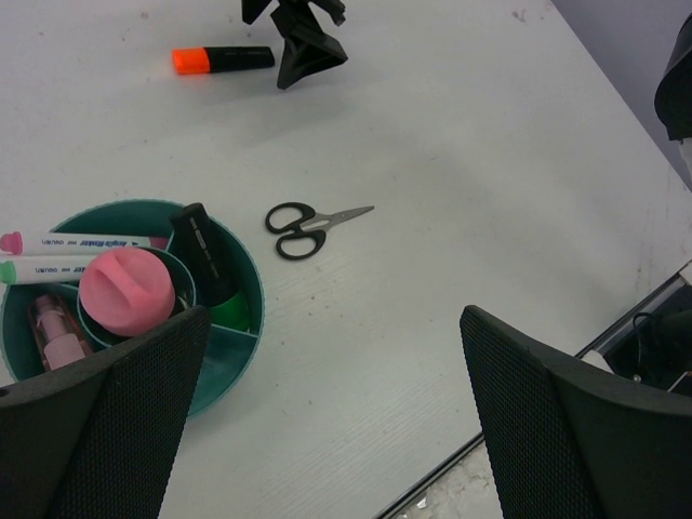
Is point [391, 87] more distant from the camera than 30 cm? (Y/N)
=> Y
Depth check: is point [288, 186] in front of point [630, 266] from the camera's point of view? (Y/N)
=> Y
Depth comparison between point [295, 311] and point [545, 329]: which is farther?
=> point [545, 329]
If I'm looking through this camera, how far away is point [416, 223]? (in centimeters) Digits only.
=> 45.9
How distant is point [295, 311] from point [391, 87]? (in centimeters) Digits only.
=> 30.8
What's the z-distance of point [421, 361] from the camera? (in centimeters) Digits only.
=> 40.7
